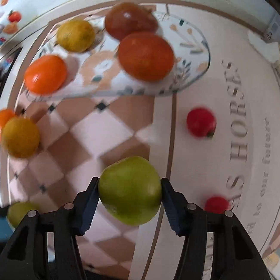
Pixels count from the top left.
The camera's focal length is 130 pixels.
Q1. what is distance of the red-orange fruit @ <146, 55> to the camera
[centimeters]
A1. Depth: 9.5 centimetres.

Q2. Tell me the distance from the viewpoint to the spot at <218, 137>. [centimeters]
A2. Depth: 13.3 centimetres.

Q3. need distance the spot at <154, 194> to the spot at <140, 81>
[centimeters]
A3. Roughly 11.1 centimetres.

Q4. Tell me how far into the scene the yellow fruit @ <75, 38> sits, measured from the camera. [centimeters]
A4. Around 11.7 centimetres.

